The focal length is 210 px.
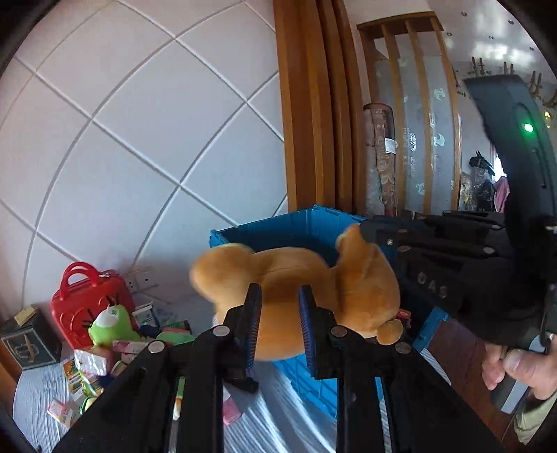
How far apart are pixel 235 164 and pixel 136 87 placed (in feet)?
1.581

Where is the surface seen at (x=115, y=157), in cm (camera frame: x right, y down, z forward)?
(-54.0, -26.6, 51.6)

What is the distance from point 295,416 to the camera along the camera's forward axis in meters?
0.344

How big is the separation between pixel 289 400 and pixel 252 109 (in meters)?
0.901

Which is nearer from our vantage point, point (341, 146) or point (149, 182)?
point (149, 182)

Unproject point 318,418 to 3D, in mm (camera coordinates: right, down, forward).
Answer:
(84, 386, 335)

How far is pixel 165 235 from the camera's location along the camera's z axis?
0.691m

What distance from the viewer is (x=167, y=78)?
500 mm

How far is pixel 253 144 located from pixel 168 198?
1.190 feet

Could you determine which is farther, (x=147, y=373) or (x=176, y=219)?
(x=176, y=219)

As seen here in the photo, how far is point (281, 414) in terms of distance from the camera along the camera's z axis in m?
0.351

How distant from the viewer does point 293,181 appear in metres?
0.834

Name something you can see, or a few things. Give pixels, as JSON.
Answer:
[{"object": "blue crate", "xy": [278, 229]}, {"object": "green plush toy", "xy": [107, 324]}, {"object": "red case", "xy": [87, 299]}, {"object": "striped tablecloth", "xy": [35, 393]}, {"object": "teddy bear", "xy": [296, 278]}, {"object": "dark box", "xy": [27, 344]}]

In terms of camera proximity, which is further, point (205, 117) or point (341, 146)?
point (341, 146)

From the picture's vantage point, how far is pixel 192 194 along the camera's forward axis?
696 millimetres

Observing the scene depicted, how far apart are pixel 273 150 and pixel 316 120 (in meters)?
0.212

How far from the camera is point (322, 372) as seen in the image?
65mm

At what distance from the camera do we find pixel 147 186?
0.608 meters
